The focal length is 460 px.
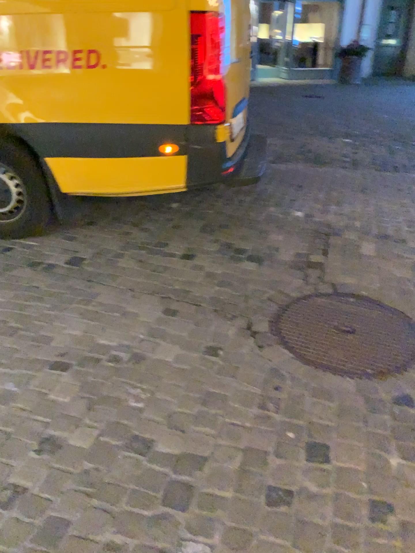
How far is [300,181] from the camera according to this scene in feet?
14.5

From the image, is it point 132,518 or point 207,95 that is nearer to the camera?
point 132,518

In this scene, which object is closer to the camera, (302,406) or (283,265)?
(302,406)

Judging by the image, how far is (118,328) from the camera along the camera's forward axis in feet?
7.48

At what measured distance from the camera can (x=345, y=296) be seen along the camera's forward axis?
2566mm

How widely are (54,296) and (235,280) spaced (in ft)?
3.39

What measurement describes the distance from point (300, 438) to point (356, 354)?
624 mm

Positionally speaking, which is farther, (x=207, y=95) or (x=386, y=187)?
(x=386, y=187)

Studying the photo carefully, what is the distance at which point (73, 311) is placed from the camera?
242 centimetres

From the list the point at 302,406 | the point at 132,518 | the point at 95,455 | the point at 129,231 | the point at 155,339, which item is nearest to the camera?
the point at 132,518

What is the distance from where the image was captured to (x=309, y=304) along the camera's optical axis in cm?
249

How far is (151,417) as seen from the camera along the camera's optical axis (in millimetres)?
1731

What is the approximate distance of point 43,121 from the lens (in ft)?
9.04

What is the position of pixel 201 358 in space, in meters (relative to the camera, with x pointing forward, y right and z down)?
(2.06, -0.03, 0.40)

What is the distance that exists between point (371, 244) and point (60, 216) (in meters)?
2.20

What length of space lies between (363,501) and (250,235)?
2.09 metres

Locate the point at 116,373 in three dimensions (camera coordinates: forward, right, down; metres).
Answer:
(1.96, -0.38, 0.44)

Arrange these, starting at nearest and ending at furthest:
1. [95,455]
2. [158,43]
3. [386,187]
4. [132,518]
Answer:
[132,518] → [95,455] → [158,43] → [386,187]

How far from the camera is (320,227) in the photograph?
11.1 ft

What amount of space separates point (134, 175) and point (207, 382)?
1490mm

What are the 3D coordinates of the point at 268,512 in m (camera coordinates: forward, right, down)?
(1.38, 0.18, 0.72)

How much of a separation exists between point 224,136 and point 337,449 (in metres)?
1.80

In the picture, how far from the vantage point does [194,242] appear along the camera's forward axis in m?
3.16
